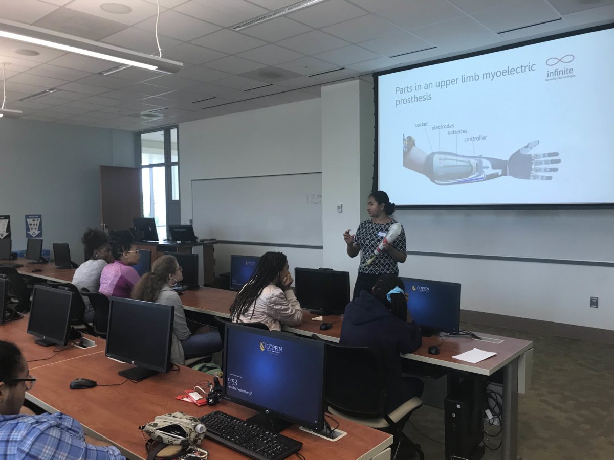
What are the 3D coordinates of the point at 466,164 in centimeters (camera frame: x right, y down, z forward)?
(183, -76, 534)

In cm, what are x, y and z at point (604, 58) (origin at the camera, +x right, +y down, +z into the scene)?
(282, -163, 441)

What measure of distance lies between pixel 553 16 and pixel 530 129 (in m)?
1.10

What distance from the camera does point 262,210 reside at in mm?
8195

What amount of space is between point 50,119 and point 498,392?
9.26 metres

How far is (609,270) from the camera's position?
15.9 ft

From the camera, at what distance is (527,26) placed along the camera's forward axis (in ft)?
14.7

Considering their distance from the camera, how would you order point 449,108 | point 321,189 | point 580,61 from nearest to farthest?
point 580,61, point 449,108, point 321,189

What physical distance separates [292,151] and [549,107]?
3.97 metres

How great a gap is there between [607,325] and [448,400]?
3.22m

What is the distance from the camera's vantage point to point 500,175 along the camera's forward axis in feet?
16.8

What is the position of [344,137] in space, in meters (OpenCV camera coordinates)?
(0.51, -1.26, 6.35)

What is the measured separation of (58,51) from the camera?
499cm

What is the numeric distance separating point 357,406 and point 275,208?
5.82 meters

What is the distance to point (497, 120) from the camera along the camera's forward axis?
5090 mm

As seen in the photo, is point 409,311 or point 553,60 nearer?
point 409,311

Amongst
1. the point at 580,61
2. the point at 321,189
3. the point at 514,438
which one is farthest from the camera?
the point at 321,189

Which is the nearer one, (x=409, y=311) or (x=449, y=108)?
(x=409, y=311)

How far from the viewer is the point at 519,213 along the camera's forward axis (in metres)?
5.36

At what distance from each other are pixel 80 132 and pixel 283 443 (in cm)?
988

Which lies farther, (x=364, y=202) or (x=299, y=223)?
(x=299, y=223)

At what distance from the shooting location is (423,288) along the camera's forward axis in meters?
3.09

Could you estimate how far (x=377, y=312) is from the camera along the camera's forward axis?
8.05ft
